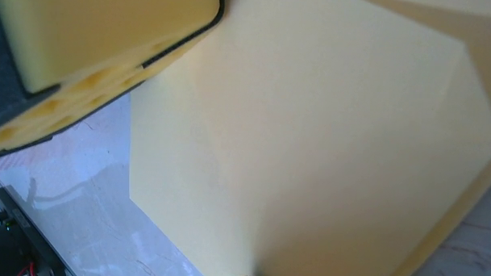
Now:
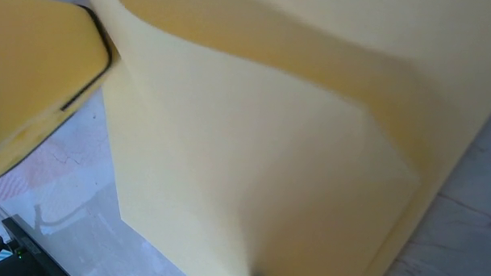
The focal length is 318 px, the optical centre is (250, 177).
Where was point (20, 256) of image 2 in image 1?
[8, 227]
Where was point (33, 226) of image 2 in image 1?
[25, 199]
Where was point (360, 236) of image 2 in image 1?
[424, 219]
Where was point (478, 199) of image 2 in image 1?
out of view
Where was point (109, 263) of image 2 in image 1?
[105, 242]
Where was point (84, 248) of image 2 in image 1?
[80, 224]
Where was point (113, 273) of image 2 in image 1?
[108, 252]
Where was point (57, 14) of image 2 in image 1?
out of view
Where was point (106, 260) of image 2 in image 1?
[102, 238]
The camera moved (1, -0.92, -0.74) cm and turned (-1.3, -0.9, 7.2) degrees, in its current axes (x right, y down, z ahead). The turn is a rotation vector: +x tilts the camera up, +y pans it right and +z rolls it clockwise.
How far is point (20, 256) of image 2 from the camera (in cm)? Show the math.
Same point in image 1: (8, 227)
Lens distortion: small
Without the rotation = (8, 227) rotated by (1.3, 0.9, -7.2) degrees = (24, 248)
Shift in y = 248 - 256 = -8 px, too small to triangulate
Depth by eye ≈ 35.1 cm
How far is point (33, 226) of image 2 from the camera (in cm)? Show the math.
Same point in image 1: (25, 199)
Lens distortion: small
Without the rotation = (25, 199) rotated by (1.3, 0.9, -7.2) degrees = (37, 219)
Shift in y = 219 - 226 = -7 px, too small to triangulate
Depth by eye ≈ 32.0 cm
